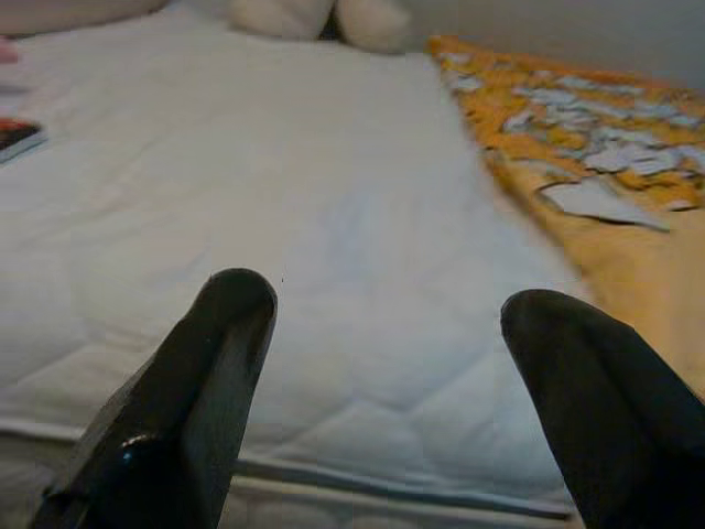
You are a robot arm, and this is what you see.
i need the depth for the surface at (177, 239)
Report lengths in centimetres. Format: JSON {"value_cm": 38.1}
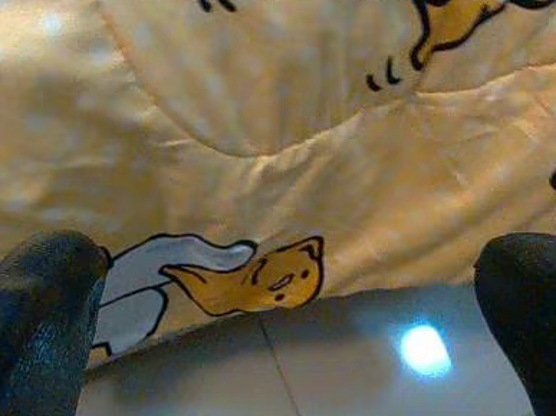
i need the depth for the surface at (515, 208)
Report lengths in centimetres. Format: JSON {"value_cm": 45.0}
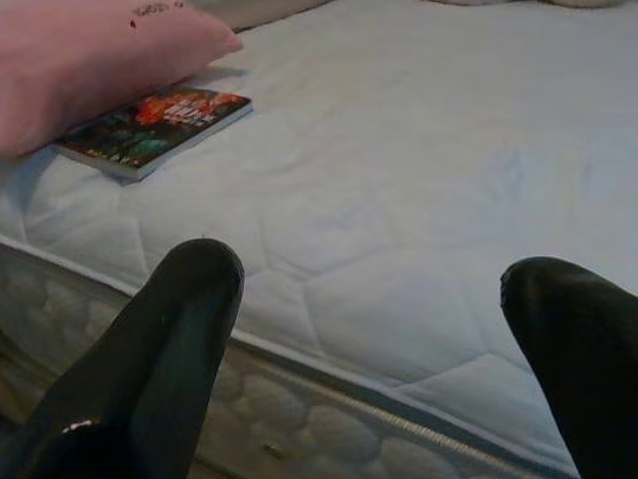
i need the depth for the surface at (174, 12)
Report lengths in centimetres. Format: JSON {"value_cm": 66.6}
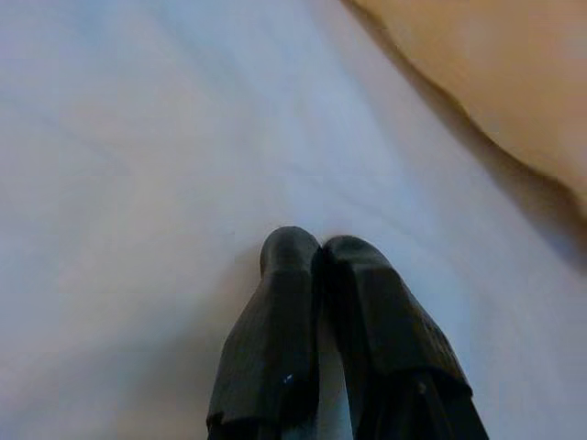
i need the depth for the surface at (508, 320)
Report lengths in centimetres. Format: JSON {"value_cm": 10.8}
